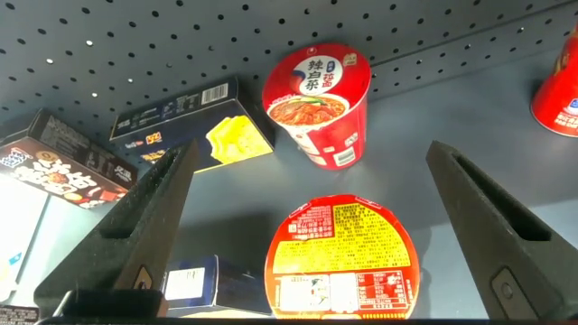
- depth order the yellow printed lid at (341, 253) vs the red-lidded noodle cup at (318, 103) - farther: the red-lidded noodle cup
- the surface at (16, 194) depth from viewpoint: 49 cm
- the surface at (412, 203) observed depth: 29 cm
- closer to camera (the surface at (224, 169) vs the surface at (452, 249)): the surface at (452, 249)
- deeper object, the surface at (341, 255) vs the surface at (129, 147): the surface at (129, 147)
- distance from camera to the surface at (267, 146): 37 cm
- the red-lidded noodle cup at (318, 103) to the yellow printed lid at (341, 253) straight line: 13 cm
